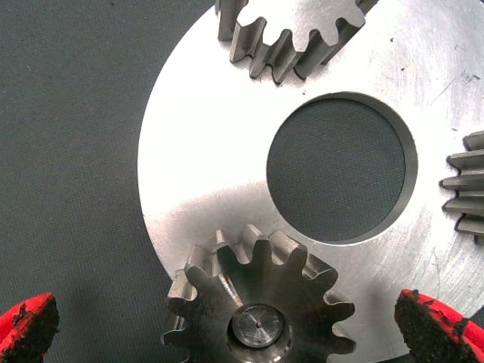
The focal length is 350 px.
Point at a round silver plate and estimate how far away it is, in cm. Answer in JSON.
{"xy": [414, 63], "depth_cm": 11.5}
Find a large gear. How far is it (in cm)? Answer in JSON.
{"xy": [254, 320], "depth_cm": 9.1}
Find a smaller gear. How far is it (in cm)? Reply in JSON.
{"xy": [468, 182], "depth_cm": 10.9}
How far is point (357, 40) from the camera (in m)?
0.114
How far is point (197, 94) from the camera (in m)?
0.115
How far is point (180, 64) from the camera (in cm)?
11.4
